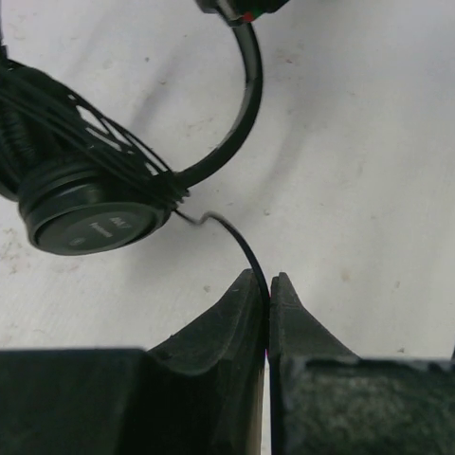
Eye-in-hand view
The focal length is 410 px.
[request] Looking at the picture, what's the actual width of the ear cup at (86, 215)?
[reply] 2.4 inches.
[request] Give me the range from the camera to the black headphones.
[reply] 7.7 inches.
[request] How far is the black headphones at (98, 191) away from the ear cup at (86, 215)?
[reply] 0.6 inches.
